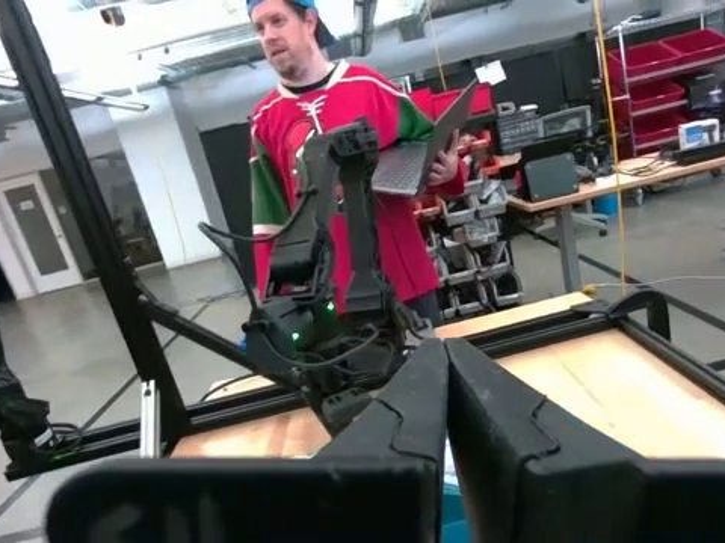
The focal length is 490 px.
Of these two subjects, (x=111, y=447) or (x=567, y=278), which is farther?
(x=567, y=278)

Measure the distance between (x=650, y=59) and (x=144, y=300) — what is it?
558.1 centimetres

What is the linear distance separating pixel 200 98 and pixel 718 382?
5532mm

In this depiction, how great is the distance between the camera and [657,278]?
299.3 cm

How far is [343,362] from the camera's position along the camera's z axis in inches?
24.32

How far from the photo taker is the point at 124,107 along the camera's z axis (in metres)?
5.08

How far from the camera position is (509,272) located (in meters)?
2.49

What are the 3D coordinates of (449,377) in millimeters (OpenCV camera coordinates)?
(15, 19, 85)

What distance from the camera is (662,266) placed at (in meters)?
3.15

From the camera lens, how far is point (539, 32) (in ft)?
16.32

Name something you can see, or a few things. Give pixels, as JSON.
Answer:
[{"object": "red jersey", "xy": [399, 240]}]

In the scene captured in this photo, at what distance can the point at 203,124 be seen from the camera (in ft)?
17.45

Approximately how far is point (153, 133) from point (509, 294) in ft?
14.38

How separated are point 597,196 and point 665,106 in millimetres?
3314

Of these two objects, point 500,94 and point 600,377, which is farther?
point 500,94

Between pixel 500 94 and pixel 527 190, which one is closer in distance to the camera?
pixel 527 190

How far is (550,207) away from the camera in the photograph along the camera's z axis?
7.701 ft

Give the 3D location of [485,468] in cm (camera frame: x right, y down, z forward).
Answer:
(1.8, 2.9, 7.1)
